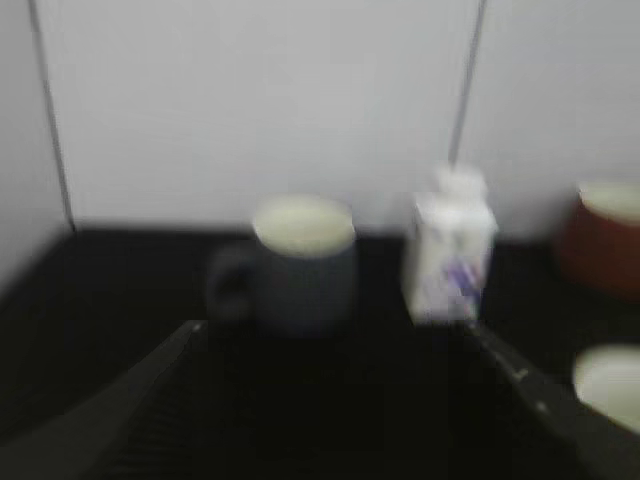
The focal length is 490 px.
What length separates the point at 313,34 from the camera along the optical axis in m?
0.459

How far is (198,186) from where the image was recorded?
525 mm

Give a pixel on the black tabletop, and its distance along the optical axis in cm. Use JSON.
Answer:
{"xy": [111, 290], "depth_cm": 37.8}

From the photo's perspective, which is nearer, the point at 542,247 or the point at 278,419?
the point at 278,419

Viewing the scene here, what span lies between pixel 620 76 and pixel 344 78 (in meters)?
0.275

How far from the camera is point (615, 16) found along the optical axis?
1.517ft

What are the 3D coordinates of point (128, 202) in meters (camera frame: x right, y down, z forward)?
(-0.204, -0.022, 0.527)

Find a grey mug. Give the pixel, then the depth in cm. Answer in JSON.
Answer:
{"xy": [301, 262], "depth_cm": 36.1}

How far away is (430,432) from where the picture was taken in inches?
10.88

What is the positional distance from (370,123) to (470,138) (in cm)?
10.8

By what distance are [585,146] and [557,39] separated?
12.3cm

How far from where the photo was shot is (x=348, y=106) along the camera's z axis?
49.2 cm

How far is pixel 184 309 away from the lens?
0.360 m

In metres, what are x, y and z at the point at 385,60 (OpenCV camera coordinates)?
(0.062, -0.156, 0.472)

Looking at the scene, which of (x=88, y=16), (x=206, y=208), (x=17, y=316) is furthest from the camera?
(x=206, y=208)

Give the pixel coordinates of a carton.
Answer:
(447, 258)

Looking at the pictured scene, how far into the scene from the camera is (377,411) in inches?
11.40

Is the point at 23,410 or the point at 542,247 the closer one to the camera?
the point at 23,410

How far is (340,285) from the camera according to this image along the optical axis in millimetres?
362

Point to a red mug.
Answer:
[602,241]

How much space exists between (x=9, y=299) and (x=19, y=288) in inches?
0.54
